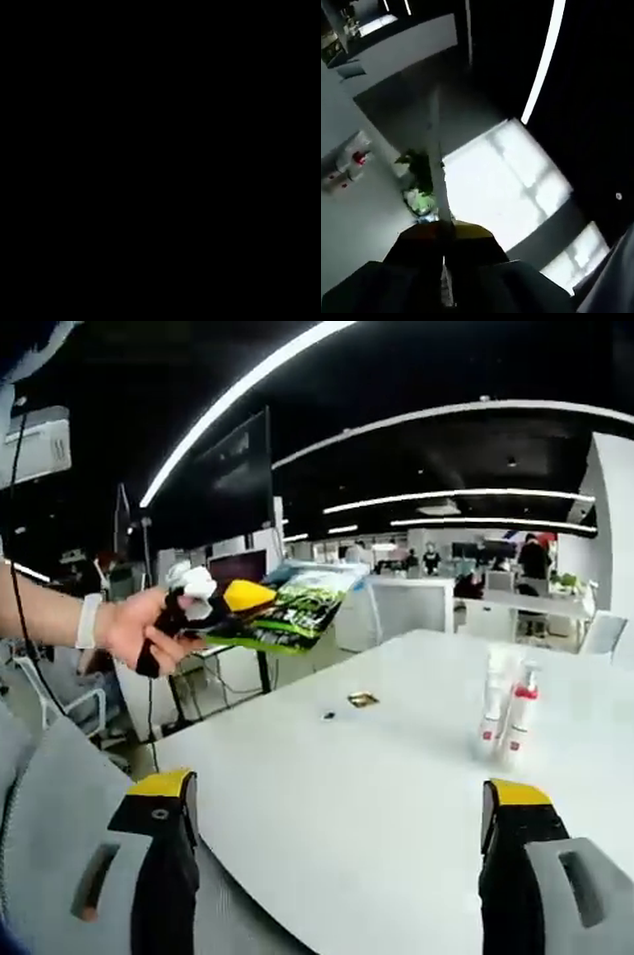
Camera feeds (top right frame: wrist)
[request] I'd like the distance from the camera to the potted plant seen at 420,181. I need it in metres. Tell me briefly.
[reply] It's 1.13 m away.
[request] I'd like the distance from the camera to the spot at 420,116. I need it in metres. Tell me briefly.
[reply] It's 2.92 m away.
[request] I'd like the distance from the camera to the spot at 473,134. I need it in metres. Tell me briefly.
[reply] It's 2.93 m away.
